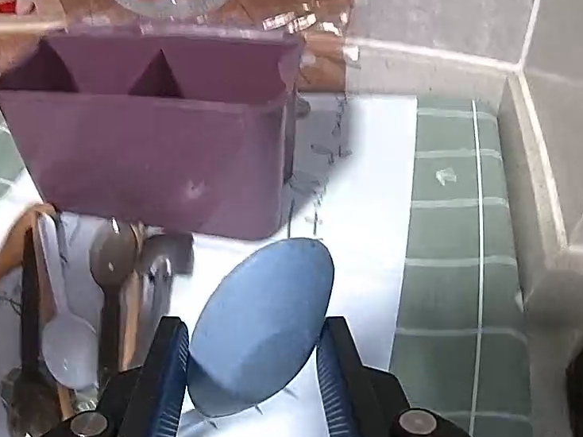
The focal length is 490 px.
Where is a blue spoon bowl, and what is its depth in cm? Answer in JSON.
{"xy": [262, 326], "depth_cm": 11.2}
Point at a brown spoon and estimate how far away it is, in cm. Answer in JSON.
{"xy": [113, 257], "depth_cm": 30.7}
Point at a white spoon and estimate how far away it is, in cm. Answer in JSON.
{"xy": [65, 341], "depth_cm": 26.7}
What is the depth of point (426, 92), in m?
0.389
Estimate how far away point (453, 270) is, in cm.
27.6
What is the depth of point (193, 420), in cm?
23.3
